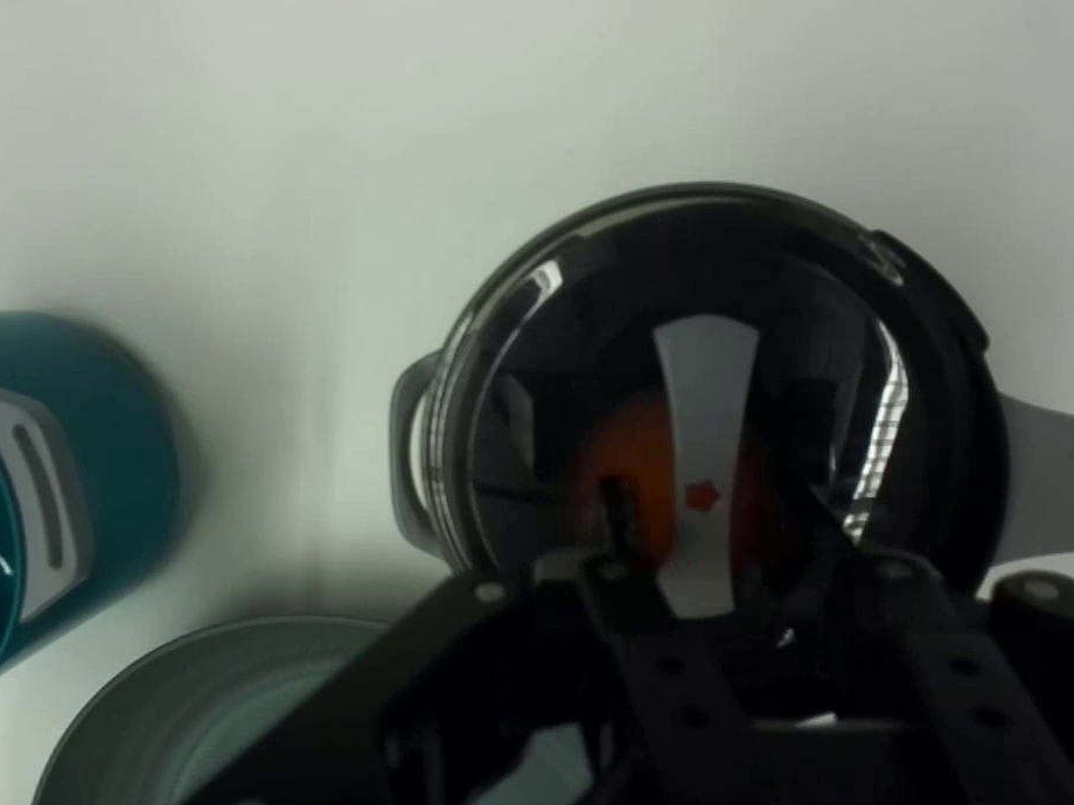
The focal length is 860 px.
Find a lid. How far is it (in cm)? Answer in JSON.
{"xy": [710, 357], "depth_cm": 15.7}
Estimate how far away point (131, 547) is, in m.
0.267
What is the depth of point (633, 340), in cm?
16.0
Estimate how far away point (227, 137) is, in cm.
27.5
